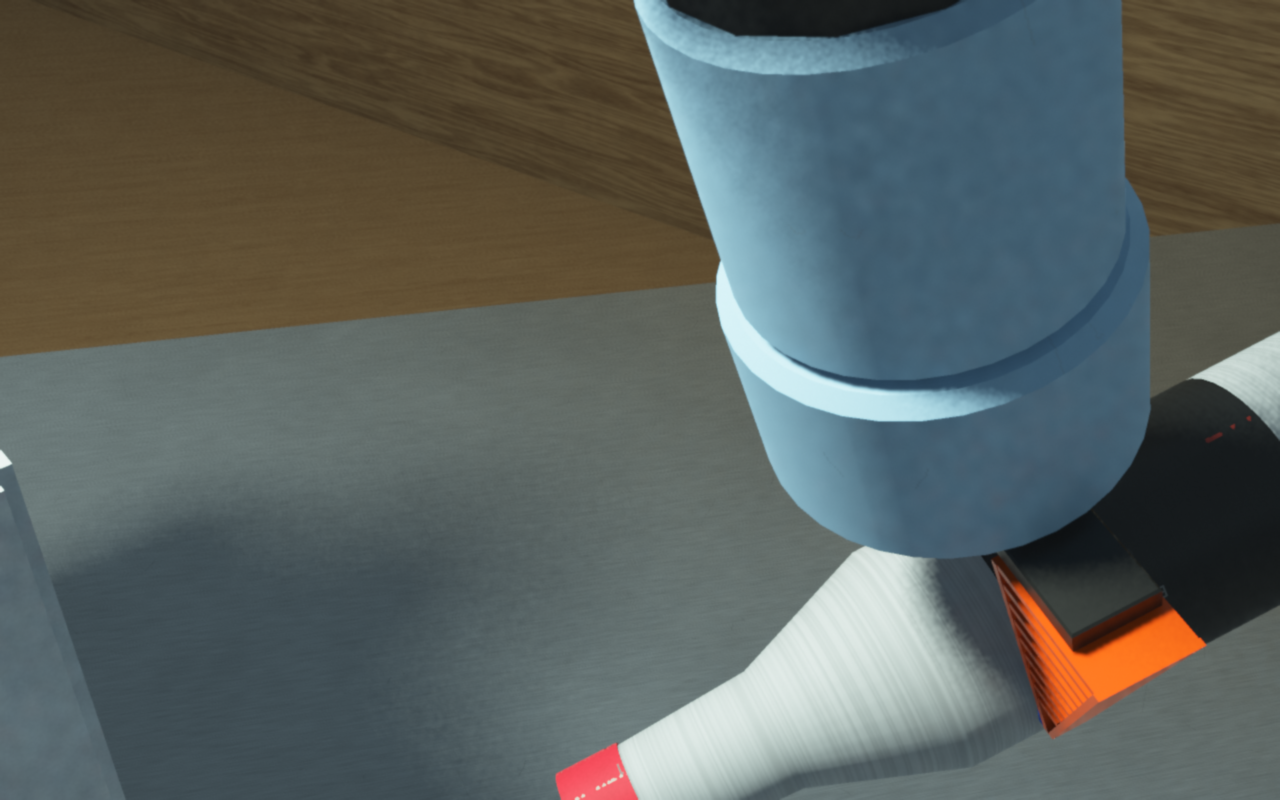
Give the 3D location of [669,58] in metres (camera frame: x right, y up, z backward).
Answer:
(0.004, 0.049, -0.187)

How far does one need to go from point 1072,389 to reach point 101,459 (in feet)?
2.057

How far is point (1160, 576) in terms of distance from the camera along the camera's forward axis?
0.306 meters

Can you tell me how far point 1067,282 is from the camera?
20.7cm

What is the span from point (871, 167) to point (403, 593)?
1.646ft

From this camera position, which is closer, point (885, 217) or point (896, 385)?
point (885, 217)

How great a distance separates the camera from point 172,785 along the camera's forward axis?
550 millimetres

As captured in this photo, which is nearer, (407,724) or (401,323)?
(407,724)

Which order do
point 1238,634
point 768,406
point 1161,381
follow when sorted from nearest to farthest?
point 768,406 < point 1238,634 < point 1161,381

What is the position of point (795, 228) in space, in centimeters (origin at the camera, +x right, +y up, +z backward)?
(2.3, 2.6, -19.6)

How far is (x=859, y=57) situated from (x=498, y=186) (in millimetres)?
2812

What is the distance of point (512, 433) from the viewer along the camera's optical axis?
2.457 feet

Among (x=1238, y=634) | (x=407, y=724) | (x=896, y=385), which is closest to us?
(x=896, y=385)

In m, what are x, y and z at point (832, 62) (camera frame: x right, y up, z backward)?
(0.025, 0.044, -0.170)

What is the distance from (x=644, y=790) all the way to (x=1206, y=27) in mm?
1974

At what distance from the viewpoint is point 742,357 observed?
9.31 inches

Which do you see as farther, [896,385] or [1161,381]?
[1161,381]

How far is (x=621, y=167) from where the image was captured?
2795 mm

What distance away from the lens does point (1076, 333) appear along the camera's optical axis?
21.5 cm

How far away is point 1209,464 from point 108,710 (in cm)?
47.4

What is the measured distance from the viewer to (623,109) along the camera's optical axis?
271.6 cm

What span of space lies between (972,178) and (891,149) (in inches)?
0.53

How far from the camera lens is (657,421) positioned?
2.495 feet
